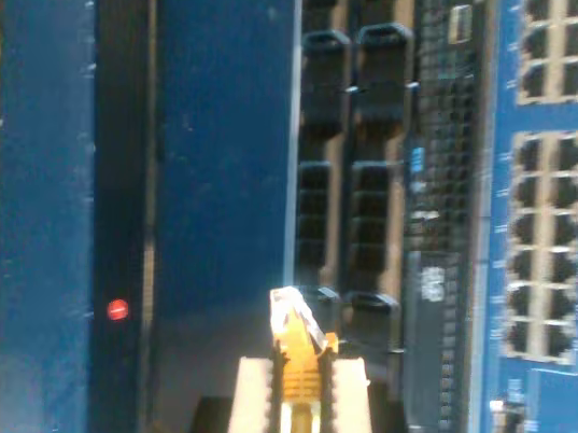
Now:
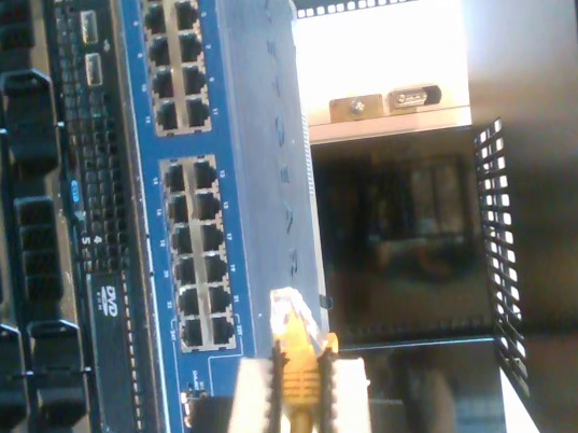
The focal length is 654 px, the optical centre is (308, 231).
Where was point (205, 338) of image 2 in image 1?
[532, 346]
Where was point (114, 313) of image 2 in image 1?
[439, 298]
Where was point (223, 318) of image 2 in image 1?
[559, 327]
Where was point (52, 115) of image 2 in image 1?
[406, 74]
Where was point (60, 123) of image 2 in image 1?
[414, 83]
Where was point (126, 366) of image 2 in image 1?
[438, 358]
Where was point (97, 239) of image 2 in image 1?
[432, 214]
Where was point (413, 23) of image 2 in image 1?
out of view
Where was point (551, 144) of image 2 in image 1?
out of view
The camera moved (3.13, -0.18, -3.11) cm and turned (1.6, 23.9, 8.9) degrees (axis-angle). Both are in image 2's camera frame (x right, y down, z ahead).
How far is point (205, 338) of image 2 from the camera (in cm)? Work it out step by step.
Same point in image 1: (532, 346)
Lens distortion: small
Corrected for the turn = (532, 346) rotated by (-1.6, -23.9, -8.9) degrees = (268, 345)
Shift in x = 268 - 205 = 63 px
Pixels from centre = 268 - 308 = -40 px
Depth = (focal length · move right - pixels from centre · move ahead) / shift = (654 · 3.13 - (-40) · (-3.11)) / 63 = (2047.02 - 124.4) / 63 = 1922.62 / 63 = 30.5 cm
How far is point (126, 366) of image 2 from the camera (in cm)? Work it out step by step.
Same point in image 1: (438, 358)
Lens distortion: small
Corrected for the turn = (438, 358) rotated by (-1.6, -23.9, -8.9) degrees = (182, 377)
Shift in x = 182 - 126 = 56 px
Pixels from centre = 182 - 308 = -126 px
Depth = (focal length · move right - pixels from centre · move ahead) / shift = (654 · 3.13 - (-126) · (-3.11)) / 56 = (2047.02 - 391.86) / 56 = 1655.16 / 56 = 29.6 cm
